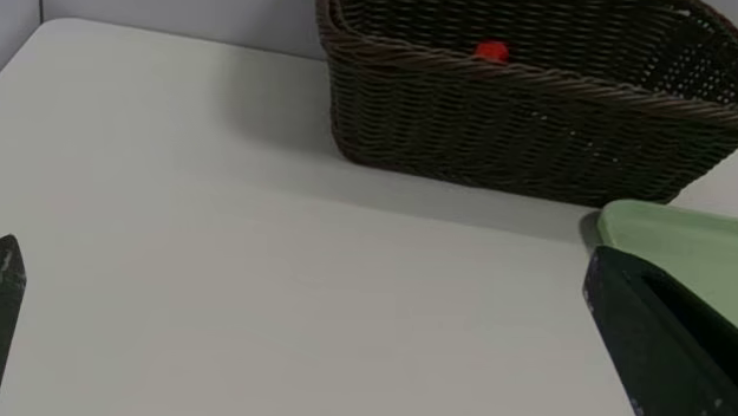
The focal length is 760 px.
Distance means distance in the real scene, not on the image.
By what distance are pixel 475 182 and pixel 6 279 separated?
0.450 meters

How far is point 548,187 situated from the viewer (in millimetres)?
541

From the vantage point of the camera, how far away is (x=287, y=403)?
1.121 ft

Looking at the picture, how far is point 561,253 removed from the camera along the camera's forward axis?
19.58 inches

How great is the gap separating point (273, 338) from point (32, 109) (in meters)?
0.258

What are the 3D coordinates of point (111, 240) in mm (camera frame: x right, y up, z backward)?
(-143, -18, -407)

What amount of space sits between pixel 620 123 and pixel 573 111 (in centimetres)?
3.1

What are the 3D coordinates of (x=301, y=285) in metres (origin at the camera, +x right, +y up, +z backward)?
(-0.037, -0.042, -0.414)

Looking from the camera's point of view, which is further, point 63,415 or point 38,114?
point 38,114

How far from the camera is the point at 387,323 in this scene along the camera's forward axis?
40.5 cm

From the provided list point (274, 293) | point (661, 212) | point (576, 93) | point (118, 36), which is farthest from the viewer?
point (118, 36)

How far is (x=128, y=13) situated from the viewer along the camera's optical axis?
0.635 metres

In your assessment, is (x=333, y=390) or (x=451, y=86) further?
(x=451, y=86)

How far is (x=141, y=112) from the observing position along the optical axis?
527mm

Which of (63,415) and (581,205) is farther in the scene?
(581,205)

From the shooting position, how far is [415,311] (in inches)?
16.45

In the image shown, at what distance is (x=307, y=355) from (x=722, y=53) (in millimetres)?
385

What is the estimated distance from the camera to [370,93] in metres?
0.478

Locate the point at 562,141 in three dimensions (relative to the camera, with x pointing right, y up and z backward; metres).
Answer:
(0.117, 0.040, -0.505)

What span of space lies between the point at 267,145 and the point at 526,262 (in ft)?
0.612

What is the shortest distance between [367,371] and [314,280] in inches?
2.70

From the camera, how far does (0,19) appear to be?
0.547 metres

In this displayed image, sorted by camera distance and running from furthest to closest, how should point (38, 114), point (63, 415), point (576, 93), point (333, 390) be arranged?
point (38, 114) → point (576, 93) → point (333, 390) → point (63, 415)
